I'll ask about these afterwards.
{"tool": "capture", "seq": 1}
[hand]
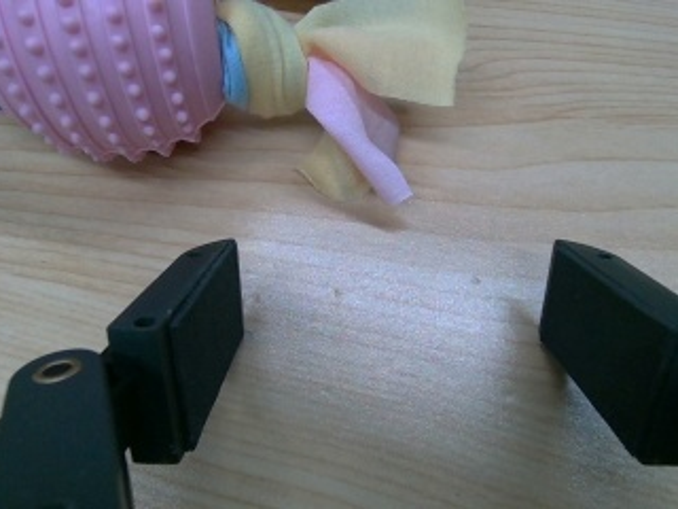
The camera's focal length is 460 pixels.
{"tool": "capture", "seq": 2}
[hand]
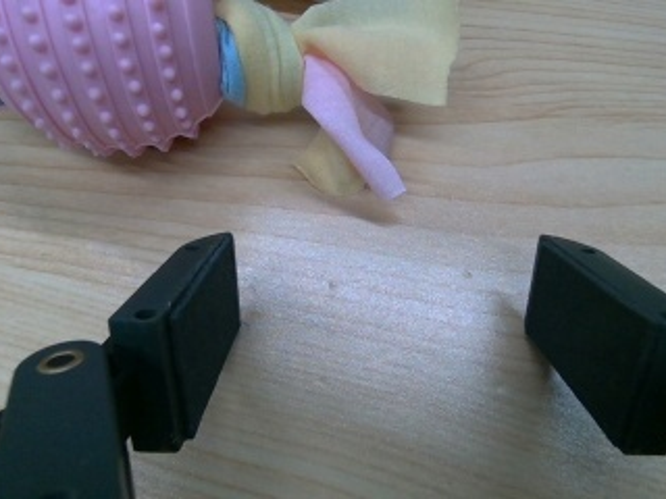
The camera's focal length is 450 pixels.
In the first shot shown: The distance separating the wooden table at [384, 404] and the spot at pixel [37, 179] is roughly 4.3 inches.
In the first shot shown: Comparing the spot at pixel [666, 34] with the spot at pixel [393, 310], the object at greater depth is the spot at pixel [666, 34].
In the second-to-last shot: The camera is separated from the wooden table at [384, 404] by 3.8 inches.
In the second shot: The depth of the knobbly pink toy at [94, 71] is 3.6 inches.
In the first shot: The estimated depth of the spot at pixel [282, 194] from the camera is 4.8 inches.
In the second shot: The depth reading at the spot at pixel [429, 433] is 3.6 inches.
